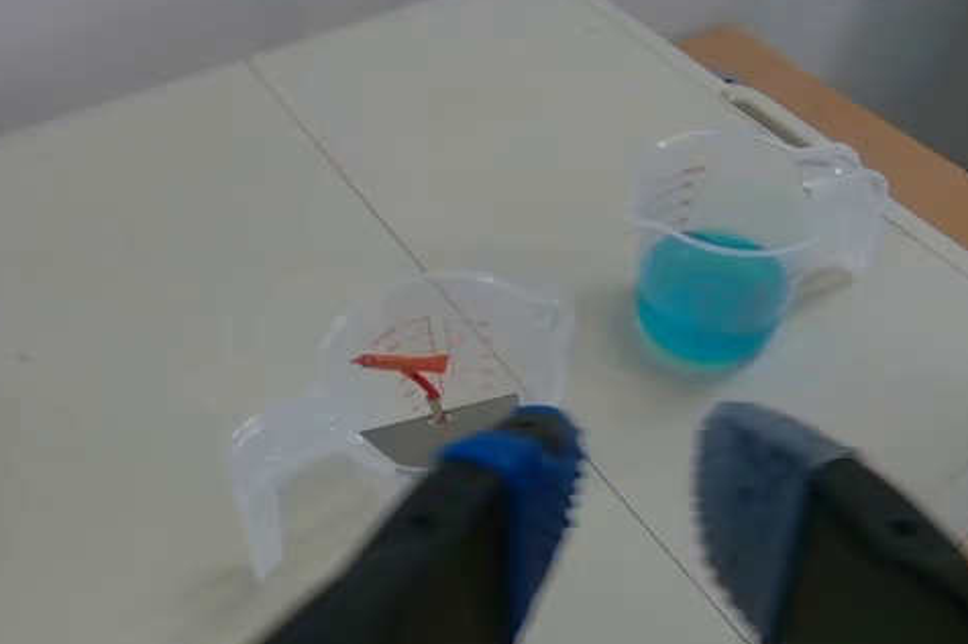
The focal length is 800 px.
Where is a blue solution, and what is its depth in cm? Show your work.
Position in the image: (710, 306)
Opposite edges: (639, 279), (781, 315)
Span in the image = √((781 − 639)² + (315 − 279)²) = 146 px
Physical span ≈ 7.3 cm
Distance from the camera = focal length × physical span ÷ span in the image = 800 × 7.3 ÷ 146 = 40.0 cm
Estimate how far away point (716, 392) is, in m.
0.401
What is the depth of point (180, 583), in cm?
33.0
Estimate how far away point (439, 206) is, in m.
0.478
